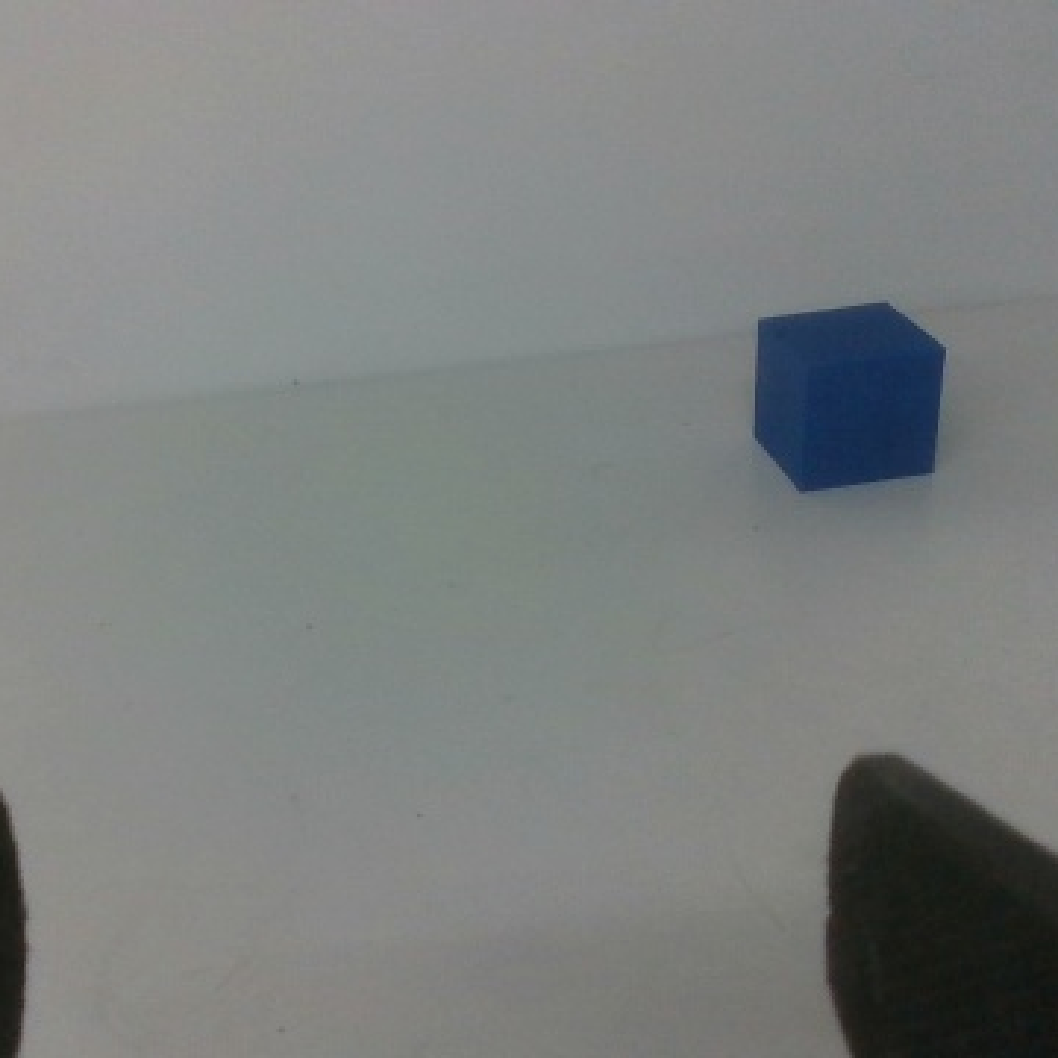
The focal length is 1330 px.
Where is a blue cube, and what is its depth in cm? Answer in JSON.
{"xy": [847, 392], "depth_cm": 48.6}
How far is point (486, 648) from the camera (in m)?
0.445
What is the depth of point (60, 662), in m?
0.468
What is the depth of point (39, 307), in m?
0.627
